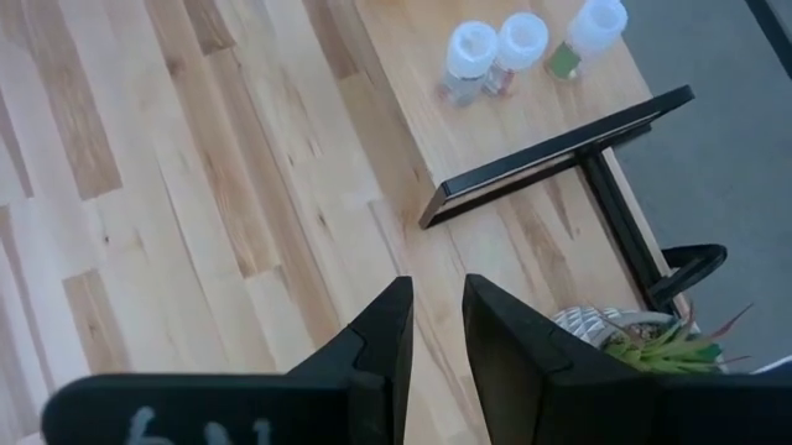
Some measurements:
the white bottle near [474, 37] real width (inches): 1.1
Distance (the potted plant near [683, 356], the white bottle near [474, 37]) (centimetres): 26.9
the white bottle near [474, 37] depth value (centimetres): 26.0
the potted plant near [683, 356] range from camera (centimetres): 28.8
